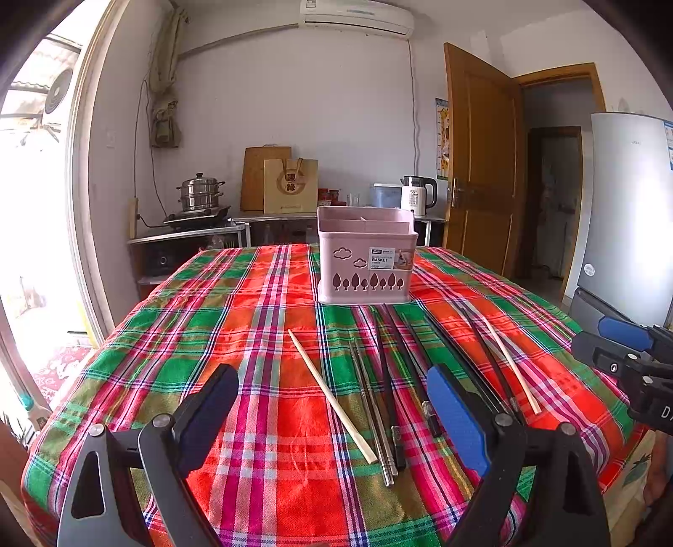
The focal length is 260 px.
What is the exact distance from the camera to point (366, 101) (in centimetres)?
143.9

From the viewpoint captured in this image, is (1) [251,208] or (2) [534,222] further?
(2) [534,222]

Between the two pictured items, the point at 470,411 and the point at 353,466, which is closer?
the point at 470,411

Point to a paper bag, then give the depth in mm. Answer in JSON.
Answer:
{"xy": [290, 185], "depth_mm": 1369}

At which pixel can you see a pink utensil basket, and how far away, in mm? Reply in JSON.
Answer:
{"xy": [365, 256], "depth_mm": 370}

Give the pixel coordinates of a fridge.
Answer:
[626, 210]

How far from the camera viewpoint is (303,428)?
7.34 inches

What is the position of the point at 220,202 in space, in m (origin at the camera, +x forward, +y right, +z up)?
(1.568, -0.770, 0.630)

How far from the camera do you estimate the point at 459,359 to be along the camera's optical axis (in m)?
0.266

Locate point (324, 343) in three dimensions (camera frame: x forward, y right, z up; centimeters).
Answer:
(29.9, -1.1, -5.7)

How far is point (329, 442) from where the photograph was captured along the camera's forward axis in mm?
174

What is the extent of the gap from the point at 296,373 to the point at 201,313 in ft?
0.640

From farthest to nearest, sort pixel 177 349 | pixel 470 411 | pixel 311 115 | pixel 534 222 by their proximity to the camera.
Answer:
pixel 534 222 > pixel 311 115 > pixel 177 349 > pixel 470 411

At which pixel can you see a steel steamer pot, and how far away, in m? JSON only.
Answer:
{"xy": [200, 195], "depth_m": 1.254}

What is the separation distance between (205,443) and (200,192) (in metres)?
1.518

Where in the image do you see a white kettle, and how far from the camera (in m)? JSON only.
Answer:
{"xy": [417, 195], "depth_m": 1.307}

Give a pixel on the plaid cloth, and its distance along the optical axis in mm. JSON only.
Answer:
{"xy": [252, 336], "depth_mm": 303}

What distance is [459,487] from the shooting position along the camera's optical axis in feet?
0.420

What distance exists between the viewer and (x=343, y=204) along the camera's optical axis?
162.2 centimetres

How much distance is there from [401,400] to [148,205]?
176.8 cm

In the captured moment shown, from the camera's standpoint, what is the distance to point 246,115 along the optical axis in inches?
54.07

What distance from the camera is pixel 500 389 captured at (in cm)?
21.4

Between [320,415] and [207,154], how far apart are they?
183.0cm
